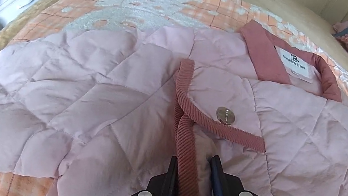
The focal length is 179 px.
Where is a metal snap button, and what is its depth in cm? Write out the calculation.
Position in the image: (225, 115)
Edge pixels: (216, 111), (234, 121)
Size in pixels = √((234 - 216)² + (121 - 111)²) = 21 px
Physical size ≈ 1.6 cm
Distance from the camera = focal length · physical size / size in pixels = 179 · 1.6 / 21 = 13.6 cm
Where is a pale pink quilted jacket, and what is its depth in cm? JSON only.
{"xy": [113, 97], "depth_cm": 14.1}
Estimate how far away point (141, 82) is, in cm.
15.9
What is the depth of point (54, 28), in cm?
20.1
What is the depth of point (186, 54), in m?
0.200
